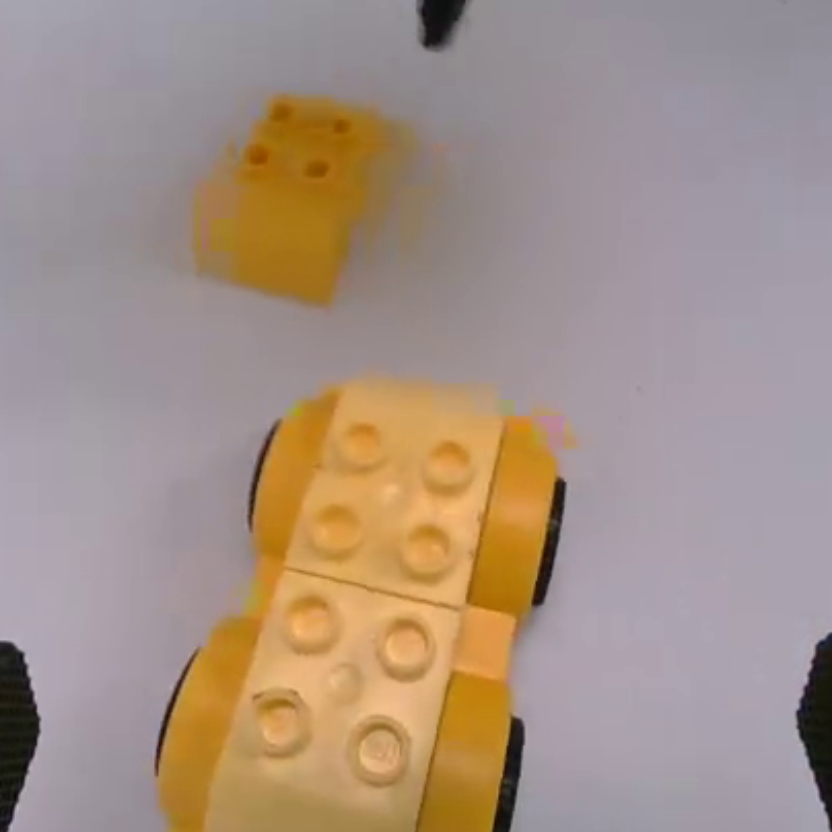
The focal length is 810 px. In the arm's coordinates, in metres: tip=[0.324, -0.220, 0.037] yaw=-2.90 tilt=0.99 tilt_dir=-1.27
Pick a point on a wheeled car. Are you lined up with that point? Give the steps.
Wheeled car: pixel (357, 598)
Where the gripper would land, going straight down: (439, 724)
Error right in the picture ~ -0.014 m
Error up in the picture ~ 0.020 m
Picture right, in the arm's axes = (cos(yaw), sin(yaw)) = (cos(-2.90), sin(-2.90)) = (-0.971, -0.239)
Picture up, in the arm's axes = (-sin(yaw), cos(yaw)) = (0.239, -0.971)
Move = error right * picture right + error up * picture up = -0.014 * (-0.971, -0.239) + 0.020 * (0.239, -0.971) = (0.018, -0.016) m
Target = tip + move = (0.324, -0.220) + (0.018, -0.016) = (0.342, -0.236) m
Distance to move = sqrt(0.018**2 + (-0.016)**2) = 0.024 m
Lined up (within 0.02 m)? 0.024 >= 0.02, so no
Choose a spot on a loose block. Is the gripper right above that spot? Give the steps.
Loose block: pixel (287, 200)
Where the gripper would land, going straight down: (439, 724)
Error right in the picture ~ -0.037 m
Error up in the picture ~ 0.123 m
Picture right, in the arm's axes = (cos(yaw), sin(yaw)) = (cos(-2.90), sin(-2.90)) = (-0.971, -0.239)
Picture up, in the arm's axes = (-sin(yaw), cos(yaw)) = (0.239, -0.971)
Move = error right * picture right + error up * picture up = -0.037 * (-0.971, -0.239) + 0.123 * (0.239, -0.971) = (0.065, -0.111) m
Target = tip + move = (0.324, -0.220) + (0.065, -0.111) = (0.389, -0.331) m
Distance to move = sqrt(0.065**2 + (-0.111)**2) = 0.129 m
Lined up (within 0.02 m)? 0.129 >= 0.02, so no
